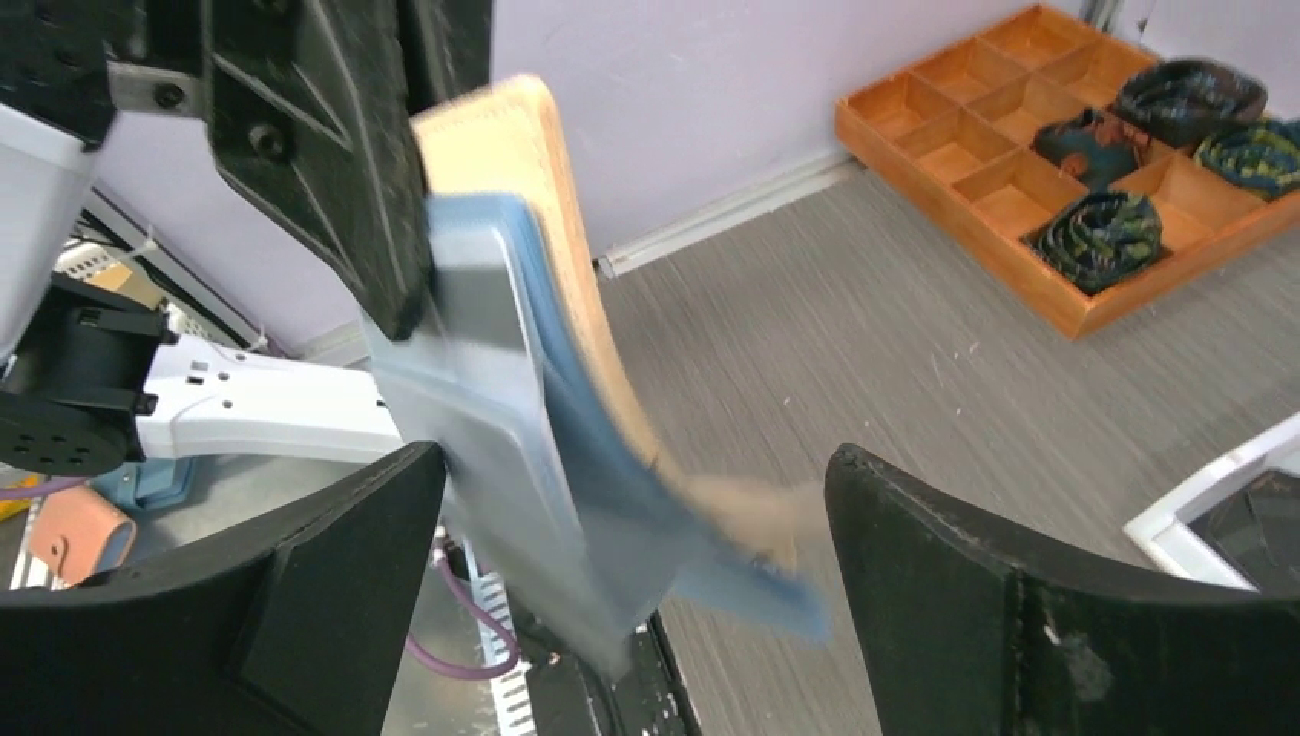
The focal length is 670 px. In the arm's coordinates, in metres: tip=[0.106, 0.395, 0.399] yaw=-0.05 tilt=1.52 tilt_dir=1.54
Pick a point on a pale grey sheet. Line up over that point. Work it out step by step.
Pale grey sheet: at (482, 385)
Where the gripper would land: (628, 456)
Offset right in the picture ≈ -0.014 m
Offset up in the picture ≈ -0.011 m, ignoring height (the point only appears above the landing spot because of the viewpoint)
Picture right, in the arm's axes = (cos(yaw), sin(yaw)) = (cos(-0.05), sin(-0.05)) = (0.999, -0.050)
Picture up, in the arm's axes = (-sin(yaw), cos(yaw)) = (0.050, 0.999)
Move = offset right * picture right + offset up * picture up = -0.014 * (0.999, -0.050) + (-0.011) * (0.050, 0.999) = (-0.015, -0.010) m
Target = tip + move = (0.106, 0.395) + (-0.015, -0.010) = (0.091, 0.385) m
Length of the move = sqrt((-0.015)^2 + (-0.010)^2) = 0.018 m
Lined up already (within 0.02 m)? 0.018 < 0.02, so yes
